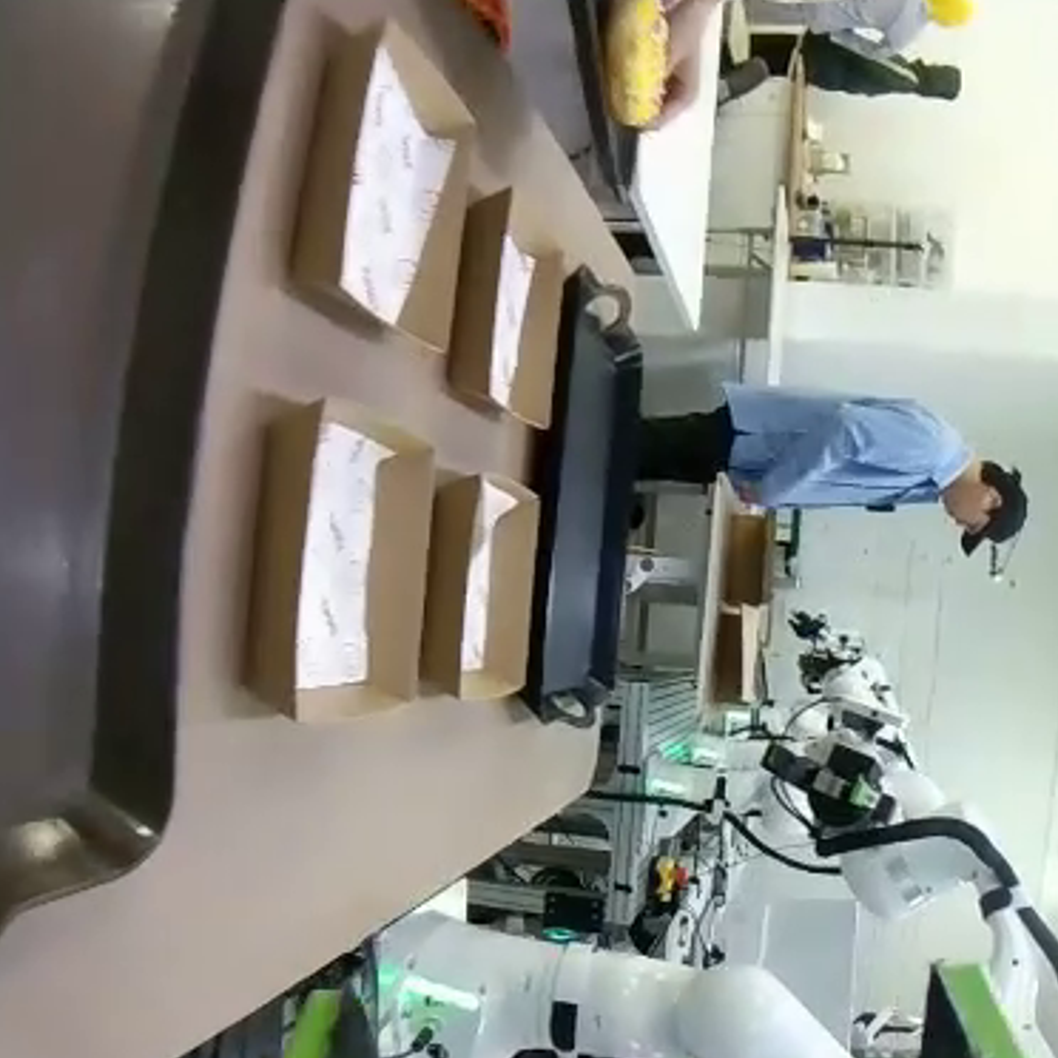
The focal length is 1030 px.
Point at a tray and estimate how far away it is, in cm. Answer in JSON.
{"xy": [590, 396], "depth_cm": 92.3}
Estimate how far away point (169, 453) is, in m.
0.336
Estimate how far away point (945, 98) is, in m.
4.435
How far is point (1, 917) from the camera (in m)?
0.254
